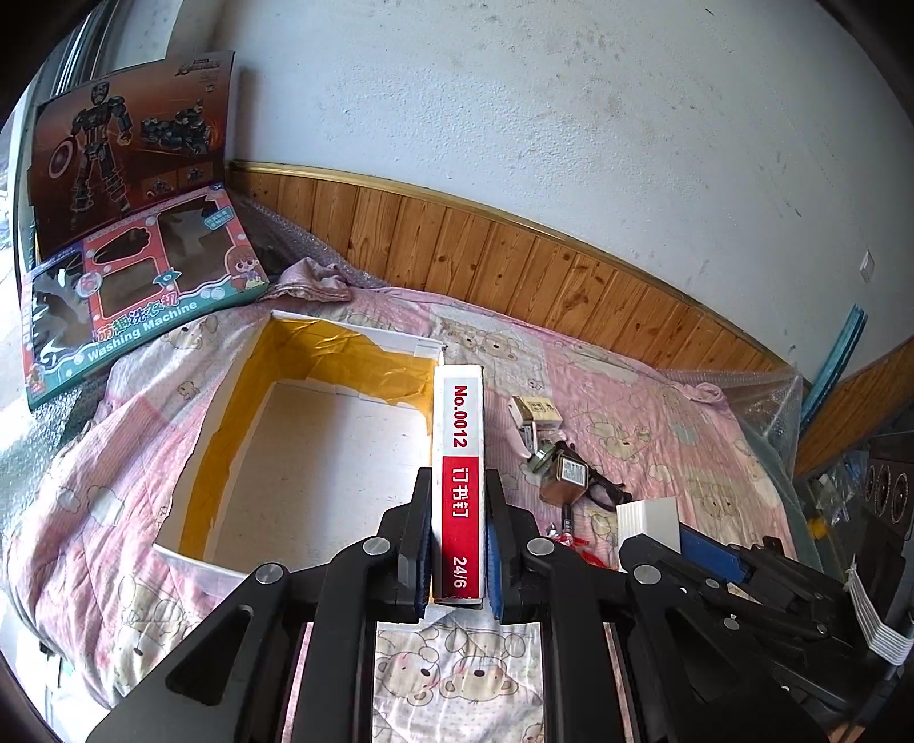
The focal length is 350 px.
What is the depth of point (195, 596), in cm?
22.2
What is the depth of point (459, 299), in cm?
75.0
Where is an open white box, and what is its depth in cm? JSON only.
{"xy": [320, 452], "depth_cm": 40.2}
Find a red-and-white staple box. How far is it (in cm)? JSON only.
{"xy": [458, 458], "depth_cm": 9.7}
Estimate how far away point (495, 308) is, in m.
0.76
